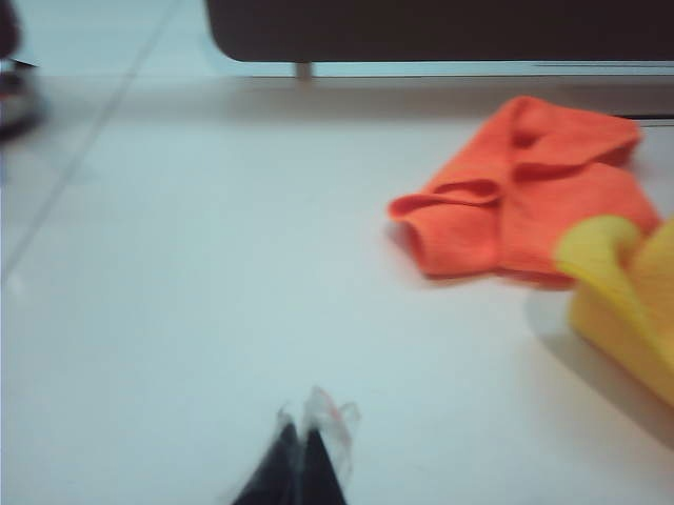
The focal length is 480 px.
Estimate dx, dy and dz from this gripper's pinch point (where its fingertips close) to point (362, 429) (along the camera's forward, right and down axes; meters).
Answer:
(0.127, 0.017, 0.044)

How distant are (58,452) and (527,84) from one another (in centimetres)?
58.4

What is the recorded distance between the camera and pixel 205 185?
386mm

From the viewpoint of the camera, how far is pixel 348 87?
0.558 metres

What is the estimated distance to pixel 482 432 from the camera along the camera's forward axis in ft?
0.728

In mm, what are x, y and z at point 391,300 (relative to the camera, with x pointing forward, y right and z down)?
(288, 27, 28)

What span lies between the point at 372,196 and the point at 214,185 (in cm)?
12.8

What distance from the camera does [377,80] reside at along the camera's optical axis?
0.580 m

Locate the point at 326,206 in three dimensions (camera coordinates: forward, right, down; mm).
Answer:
(367, -15, -36)

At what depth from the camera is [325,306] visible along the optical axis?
0.930ft

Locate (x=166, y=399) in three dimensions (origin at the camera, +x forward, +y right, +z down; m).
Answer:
(0.234, -0.087, 0.071)

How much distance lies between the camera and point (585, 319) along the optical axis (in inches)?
10.11

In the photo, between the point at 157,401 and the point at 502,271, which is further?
the point at 502,271

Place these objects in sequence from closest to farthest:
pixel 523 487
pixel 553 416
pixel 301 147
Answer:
1. pixel 523 487
2. pixel 553 416
3. pixel 301 147

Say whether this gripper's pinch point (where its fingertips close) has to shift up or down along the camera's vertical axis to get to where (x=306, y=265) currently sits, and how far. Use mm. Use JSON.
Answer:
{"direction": "up", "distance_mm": 30}

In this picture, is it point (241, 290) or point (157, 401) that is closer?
point (157, 401)

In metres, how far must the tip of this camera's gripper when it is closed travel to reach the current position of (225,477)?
0.131

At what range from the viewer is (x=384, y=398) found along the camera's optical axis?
236 millimetres

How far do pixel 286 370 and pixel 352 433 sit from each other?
0.048 m

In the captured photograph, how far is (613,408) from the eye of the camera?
0.765ft

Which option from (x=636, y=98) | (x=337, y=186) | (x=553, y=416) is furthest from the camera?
(x=636, y=98)

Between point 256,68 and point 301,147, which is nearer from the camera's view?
point 301,147

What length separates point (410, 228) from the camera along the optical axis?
34.6 centimetres

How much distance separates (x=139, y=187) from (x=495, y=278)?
278 mm

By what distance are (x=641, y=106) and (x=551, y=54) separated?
0.122 metres

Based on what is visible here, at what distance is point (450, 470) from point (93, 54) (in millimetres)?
661

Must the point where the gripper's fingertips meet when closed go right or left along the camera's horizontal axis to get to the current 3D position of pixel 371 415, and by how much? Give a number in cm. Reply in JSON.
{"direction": "right", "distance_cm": 2.1}
